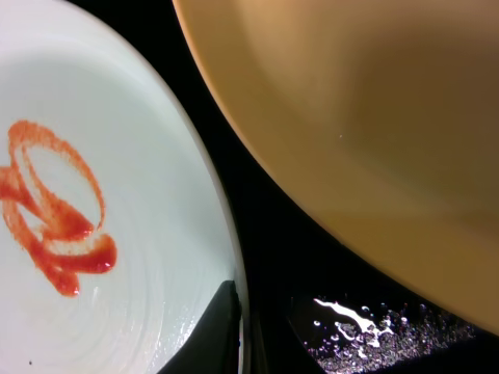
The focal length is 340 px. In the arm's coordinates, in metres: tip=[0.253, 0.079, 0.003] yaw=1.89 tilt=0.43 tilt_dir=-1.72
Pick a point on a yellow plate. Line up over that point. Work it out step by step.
Yellow plate: at (396, 102)
Where the gripper would land: (260, 280)
Offset right in the picture ≈ 0.035 m
Offset up in the picture ≈ 0.057 m
Picture right, in the arm's axes = (cos(yaw), sin(yaw)) = (cos(1.89), sin(1.89)) = (-0.314, 0.949)
Picture up, in the arm's axes = (-sin(yaw), cos(yaw)) = (-0.949, -0.314)
Move = offset right × picture right + offset up × picture up = 0.035 × (-0.314, 0.949) + 0.057 × (-0.949, -0.314) = (-0.065, 0.015) m
Goal = tip + move = (0.253, 0.079) + (-0.065, 0.015) = (0.188, 0.094) m
Distance to move = √((-0.065)² + 0.015²) = 0.067 m
Lined up to begin with (within 0.02 m)? 0.067 ≥ 0.02, so no
